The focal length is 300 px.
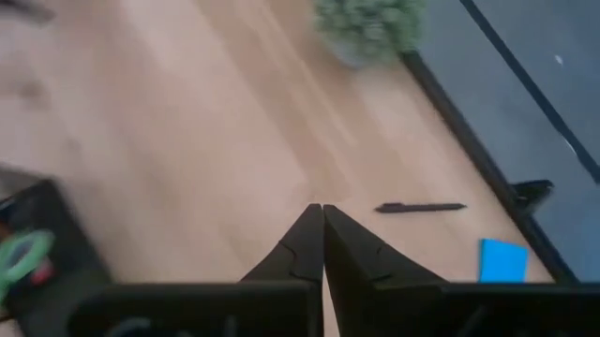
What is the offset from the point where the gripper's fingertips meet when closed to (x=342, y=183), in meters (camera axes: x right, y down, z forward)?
(0.054, 0.003, 0.329)

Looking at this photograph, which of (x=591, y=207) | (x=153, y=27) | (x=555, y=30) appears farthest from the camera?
(x=555, y=30)

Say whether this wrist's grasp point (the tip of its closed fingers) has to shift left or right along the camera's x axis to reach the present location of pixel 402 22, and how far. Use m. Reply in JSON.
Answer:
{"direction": "right", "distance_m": 0.119}

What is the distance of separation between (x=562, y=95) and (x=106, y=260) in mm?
2051

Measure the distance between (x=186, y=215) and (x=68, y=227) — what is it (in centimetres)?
13.2

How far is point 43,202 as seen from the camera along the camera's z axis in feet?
1.127

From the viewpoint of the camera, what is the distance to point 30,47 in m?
0.411

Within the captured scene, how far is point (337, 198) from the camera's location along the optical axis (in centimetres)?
43.2

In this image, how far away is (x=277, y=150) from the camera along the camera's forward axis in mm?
434

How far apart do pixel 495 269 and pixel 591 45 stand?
1966 mm

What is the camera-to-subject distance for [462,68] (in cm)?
150.0

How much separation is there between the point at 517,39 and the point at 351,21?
1703 millimetres

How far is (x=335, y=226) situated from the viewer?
8.6 centimetres

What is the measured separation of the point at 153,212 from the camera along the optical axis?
392 millimetres

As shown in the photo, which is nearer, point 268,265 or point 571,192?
point 268,265

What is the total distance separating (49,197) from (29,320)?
0.140 m

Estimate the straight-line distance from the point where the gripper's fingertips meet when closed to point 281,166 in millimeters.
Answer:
323

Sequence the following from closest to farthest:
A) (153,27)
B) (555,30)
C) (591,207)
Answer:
1. (153,27)
2. (591,207)
3. (555,30)

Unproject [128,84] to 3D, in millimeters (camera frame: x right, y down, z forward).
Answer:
(-236, -118, 420)

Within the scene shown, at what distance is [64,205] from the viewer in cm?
36.4

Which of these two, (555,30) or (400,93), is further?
(555,30)

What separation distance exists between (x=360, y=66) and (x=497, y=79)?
141.0 cm

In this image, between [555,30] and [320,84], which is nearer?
[320,84]

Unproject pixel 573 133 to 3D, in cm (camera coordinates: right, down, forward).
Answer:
(139.0, -18.0, 151.4)

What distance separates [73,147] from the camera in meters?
0.393

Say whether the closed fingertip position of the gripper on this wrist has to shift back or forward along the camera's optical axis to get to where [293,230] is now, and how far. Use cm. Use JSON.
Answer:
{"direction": "back", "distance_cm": 3.2}

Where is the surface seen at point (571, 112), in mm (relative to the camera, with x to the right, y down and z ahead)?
(1402, -289, 1537)
